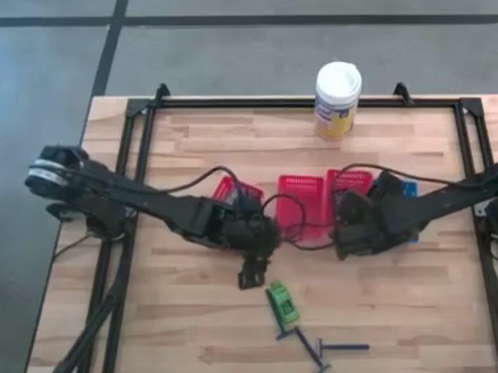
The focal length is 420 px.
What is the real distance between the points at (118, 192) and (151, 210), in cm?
5.9
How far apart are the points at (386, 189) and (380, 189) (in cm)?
1.4
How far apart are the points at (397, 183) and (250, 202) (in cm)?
31.1
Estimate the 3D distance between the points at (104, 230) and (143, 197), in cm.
27.5
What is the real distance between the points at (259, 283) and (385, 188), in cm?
32.0
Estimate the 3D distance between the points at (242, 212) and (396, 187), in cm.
32.7
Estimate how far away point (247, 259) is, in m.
0.848
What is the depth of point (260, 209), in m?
0.893
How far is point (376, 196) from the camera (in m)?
0.886
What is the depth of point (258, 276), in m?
0.819
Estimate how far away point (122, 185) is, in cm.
67.3
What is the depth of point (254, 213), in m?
0.876
